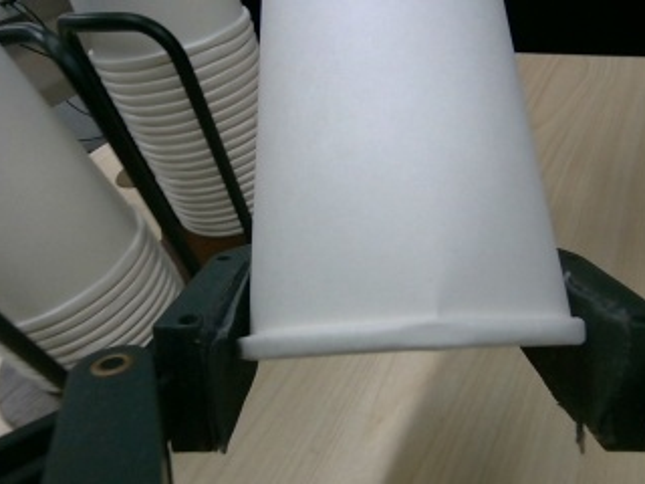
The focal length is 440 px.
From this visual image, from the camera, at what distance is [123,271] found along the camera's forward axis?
175 mm

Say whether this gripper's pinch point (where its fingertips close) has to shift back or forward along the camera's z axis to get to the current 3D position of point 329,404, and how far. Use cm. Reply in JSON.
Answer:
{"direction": "forward", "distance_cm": 6.1}

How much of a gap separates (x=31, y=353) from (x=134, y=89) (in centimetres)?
11.1

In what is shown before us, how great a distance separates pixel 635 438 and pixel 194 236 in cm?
22.2

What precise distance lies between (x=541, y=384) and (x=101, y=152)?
1.246 feet

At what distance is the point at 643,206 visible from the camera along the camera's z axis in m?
0.214

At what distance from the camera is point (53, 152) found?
15.3 centimetres

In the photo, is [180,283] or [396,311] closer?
[396,311]

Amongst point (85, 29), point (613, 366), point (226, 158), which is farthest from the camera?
point (226, 158)

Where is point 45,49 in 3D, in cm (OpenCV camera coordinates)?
(-8.7, -6.1, 14.4)

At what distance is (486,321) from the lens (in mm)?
65

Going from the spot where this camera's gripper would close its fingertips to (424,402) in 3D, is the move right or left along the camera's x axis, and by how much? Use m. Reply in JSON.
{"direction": "right", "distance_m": 0.021}

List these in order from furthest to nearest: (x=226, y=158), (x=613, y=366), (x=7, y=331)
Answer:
(x=226, y=158) → (x=7, y=331) → (x=613, y=366)

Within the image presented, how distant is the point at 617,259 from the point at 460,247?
17.3 cm

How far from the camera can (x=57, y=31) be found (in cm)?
17.9

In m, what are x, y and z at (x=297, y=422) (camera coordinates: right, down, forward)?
(-0.009, 0.070, 0.170)

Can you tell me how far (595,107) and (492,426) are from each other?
0.248 meters

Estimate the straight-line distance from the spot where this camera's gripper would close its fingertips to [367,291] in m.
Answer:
0.046

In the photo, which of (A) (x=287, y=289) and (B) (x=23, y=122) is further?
(B) (x=23, y=122)

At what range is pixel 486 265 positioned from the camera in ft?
0.218

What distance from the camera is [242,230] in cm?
24.2

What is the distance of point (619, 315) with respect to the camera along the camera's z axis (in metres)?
0.061

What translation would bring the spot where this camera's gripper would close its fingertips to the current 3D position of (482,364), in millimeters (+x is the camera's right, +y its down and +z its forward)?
(46, 41, 58)

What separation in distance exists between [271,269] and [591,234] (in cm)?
19.5

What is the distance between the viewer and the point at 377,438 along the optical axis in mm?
159

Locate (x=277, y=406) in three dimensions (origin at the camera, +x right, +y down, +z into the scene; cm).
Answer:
(-1.8, 6.6, 17.7)

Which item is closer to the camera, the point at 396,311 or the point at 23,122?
the point at 396,311
